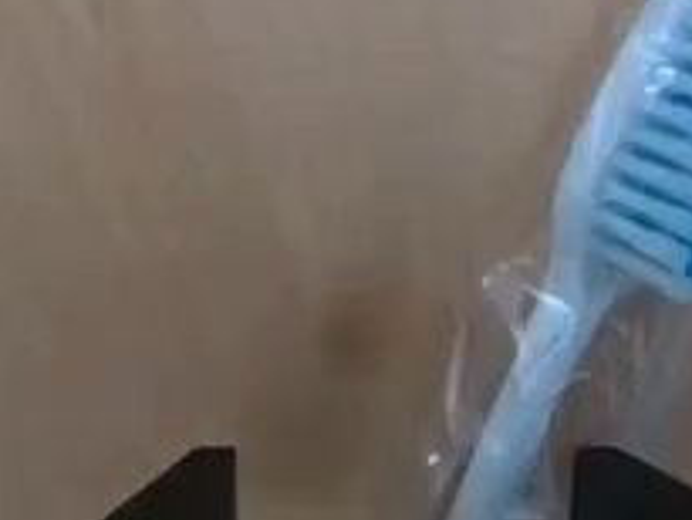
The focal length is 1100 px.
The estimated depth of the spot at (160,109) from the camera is 107 mm.
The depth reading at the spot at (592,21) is 107 mm.
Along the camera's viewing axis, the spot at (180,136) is 108 mm out.
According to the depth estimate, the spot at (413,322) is 111 mm from the camera.
